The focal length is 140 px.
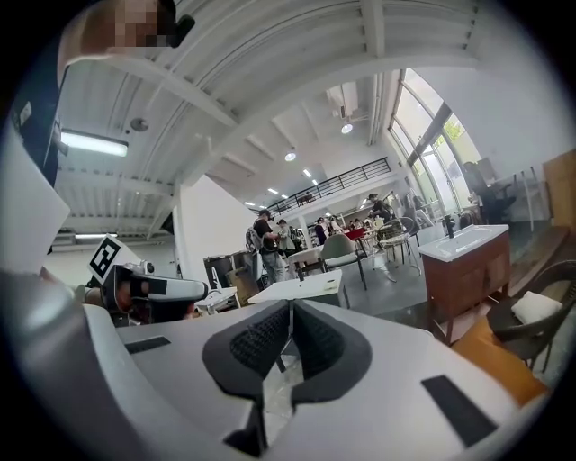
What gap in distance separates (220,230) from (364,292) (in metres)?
3.325

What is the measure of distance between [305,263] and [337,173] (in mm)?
5183

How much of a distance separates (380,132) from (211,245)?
7.891 meters

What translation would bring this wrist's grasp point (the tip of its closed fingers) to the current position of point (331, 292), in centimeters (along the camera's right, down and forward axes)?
(26.5, 33.2, 70.5)

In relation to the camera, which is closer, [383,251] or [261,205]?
[383,251]

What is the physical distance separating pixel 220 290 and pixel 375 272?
259.7 cm

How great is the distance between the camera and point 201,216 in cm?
278.3

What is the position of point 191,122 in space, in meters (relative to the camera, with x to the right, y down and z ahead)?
(-1.444, -1.577, 1.380)

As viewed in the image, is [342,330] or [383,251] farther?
[383,251]

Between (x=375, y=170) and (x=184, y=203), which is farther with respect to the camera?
(x=375, y=170)

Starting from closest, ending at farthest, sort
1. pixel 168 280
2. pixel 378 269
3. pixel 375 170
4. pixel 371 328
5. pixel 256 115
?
pixel 371 328
pixel 168 280
pixel 256 115
pixel 378 269
pixel 375 170

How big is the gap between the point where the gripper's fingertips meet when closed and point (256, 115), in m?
2.074

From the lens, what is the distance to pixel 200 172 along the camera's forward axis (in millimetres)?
2199

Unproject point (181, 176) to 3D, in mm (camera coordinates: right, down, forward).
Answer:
(-2302, -1174, 2274)

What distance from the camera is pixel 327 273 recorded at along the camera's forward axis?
4.036ft

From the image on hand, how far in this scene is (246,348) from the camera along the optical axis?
61mm

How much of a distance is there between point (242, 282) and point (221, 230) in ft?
4.688

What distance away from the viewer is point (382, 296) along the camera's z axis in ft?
4.219

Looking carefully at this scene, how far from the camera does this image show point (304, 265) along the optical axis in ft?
9.421

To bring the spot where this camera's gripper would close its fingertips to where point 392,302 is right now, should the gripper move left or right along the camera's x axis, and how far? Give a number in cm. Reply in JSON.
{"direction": "right", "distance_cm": 102.3}

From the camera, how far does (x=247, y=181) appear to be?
6.206m

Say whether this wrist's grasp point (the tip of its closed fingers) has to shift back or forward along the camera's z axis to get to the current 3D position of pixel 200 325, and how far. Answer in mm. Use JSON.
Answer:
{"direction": "back", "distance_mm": 47}

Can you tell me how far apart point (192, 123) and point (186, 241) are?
2.043 meters

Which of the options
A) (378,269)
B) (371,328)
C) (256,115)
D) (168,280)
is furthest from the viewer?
(378,269)

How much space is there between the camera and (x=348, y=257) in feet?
6.099

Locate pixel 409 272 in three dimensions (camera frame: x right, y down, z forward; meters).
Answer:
(1.677, 0.575, 1.542)

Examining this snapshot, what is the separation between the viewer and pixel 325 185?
21.162 feet
